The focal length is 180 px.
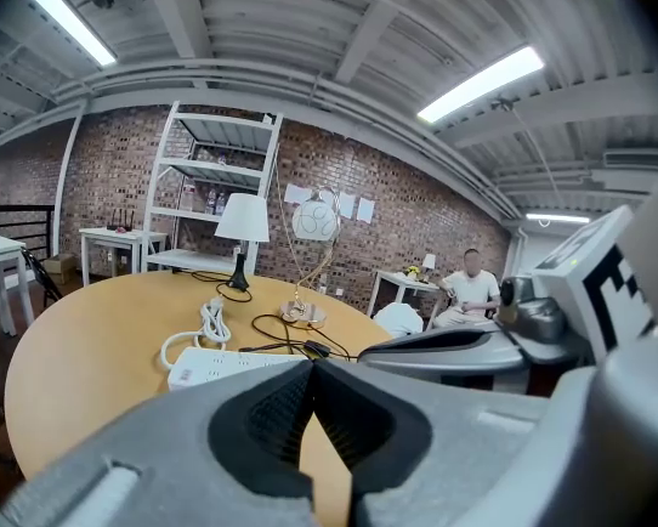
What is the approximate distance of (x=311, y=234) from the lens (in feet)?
1.671

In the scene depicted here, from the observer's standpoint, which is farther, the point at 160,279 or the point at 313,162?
the point at 313,162

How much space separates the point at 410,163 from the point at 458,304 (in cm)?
209.4

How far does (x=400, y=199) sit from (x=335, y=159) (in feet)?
3.581

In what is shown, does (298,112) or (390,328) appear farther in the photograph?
(298,112)

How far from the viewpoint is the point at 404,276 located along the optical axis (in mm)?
2471

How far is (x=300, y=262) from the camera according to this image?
223.5 centimetres

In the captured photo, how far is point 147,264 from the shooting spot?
3.745 ft

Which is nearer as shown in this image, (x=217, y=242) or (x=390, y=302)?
(x=217, y=242)

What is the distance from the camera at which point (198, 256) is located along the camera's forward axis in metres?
1.567

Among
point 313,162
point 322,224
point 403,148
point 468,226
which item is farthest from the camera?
point 468,226

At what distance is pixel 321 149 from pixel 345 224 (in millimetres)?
982

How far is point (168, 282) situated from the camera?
52.3 centimetres

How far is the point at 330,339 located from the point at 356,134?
2603mm

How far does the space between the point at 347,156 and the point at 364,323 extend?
7.430ft

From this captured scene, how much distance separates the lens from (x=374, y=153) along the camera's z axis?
2322 mm

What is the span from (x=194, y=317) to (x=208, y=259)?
1491 millimetres

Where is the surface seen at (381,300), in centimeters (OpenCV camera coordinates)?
(80.6, 55.6, 270.6)

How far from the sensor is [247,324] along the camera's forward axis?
424mm

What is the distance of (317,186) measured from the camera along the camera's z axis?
84.59 inches

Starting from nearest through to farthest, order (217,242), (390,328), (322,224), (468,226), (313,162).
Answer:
(322,224), (390,328), (217,242), (313,162), (468,226)

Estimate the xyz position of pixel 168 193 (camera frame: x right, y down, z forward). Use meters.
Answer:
(-1.802, -0.831, 1.579)

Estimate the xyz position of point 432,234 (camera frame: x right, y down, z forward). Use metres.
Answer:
(1.738, -0.489, 2.877)
